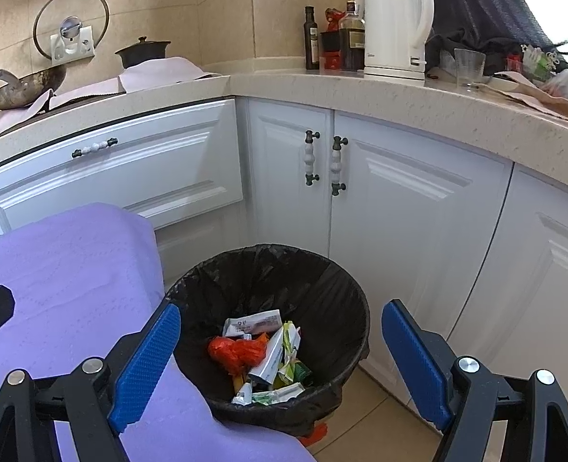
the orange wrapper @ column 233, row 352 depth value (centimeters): 38.0
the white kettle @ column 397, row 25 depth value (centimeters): 50.5
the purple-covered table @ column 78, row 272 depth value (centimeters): 30.0
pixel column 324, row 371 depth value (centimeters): 35.8
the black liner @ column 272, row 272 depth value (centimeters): 47.3
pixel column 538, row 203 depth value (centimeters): 26.8
